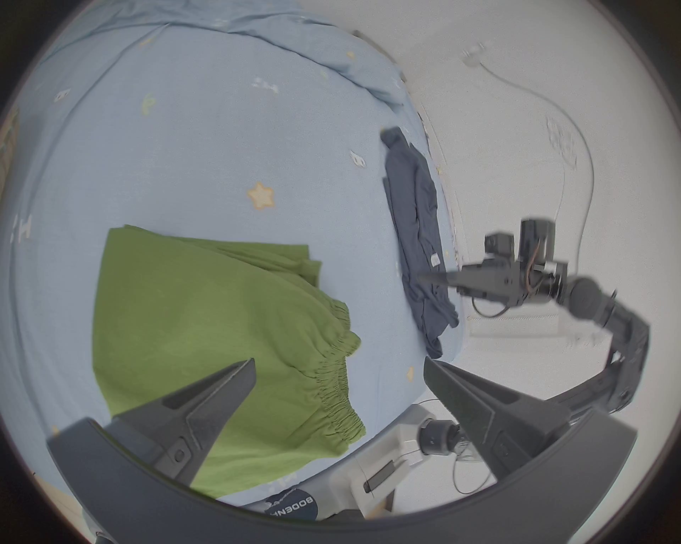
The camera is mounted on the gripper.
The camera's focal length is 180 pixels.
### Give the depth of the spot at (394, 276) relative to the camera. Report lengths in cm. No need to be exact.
37

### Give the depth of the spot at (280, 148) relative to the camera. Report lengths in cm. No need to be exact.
24

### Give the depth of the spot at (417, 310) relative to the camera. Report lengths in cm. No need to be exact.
40

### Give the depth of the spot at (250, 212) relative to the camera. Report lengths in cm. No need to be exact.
21

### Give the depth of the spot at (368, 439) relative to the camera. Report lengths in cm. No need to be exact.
27

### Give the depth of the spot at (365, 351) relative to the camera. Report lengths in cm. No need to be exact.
30

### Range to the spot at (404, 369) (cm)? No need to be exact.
36

